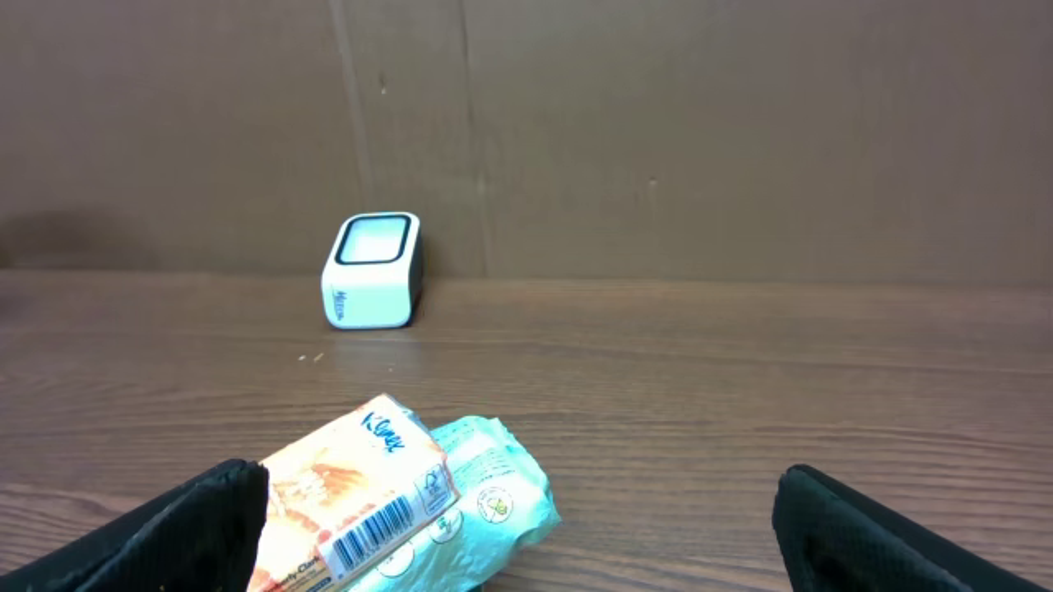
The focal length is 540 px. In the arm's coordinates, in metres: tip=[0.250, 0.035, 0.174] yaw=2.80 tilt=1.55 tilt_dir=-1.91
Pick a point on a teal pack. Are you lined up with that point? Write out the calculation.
Teal pack: pixel (502, 517)
Going straight down, the gripper lands: below the image
Gap right in the image ≈ -0.011 m
Gap up in the image ≈ 0.064 m
Image right, in the arm's axes = (cos(yaw), sin(yaw)) = (cos(2.80), sin(2.80)) = (-0.942, 0.335)
Image up, in the arm's axes = (-sin(yaw), cos(yaw)) = (-0.335, -0.942)
Move = gap right * image right + gap up * image up = -0.011 * (-0.942, 0.335) + 0.064 * (-0.335, -0.942) = (-0.011, -0.064) m
Goal = tip + move = (0.250, 0.035) + (-0.011, -0.064) = (0.239, -0.029) m
Distance to move = sqrt((-0.011)^2 + (-0.064)^2) = 0.065 m
Lined up (within 0.02 m)? 0.065 >= 0.02, so no
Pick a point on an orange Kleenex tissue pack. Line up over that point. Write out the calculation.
Orange Kleenex tissue pack: pixel (364, 487)
Going straight down, the gripper lands: below the image
Gap right in the image ≈ -0.056 m
Gap up in the image ≈ 0.060 m
Image right, in the arm's axes = (cos(yaw), sin(yaw)) = (cos(2.80), sin(2.80)) = (-0.942, 0.335)
Image up, in the arm's axes = (-sin(yaw), cos(yaw)) = (-0.335, -0.942)
Move = gap right * image right + gap up * image up = -0.056 * (-0.942, 0.335) + 0.060 * (-0.335, -0.942) = (0.033, -0.075) m
Goal = tip + move = (0.250, 0.035) + (0.033, -0.075) = (0.283, -0.040) m
Distance to move = sqrt(0.033^2 + (-0.075)^2) = 0.082 m
Lined up to begin with (within 0.02 m)? 0.082 >= 0.02, so no
